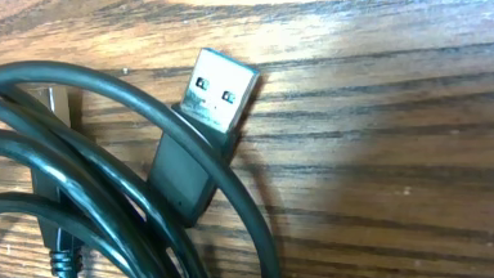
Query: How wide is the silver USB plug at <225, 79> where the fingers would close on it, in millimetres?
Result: 13 mm
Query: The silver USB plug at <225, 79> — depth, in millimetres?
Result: 85 mm
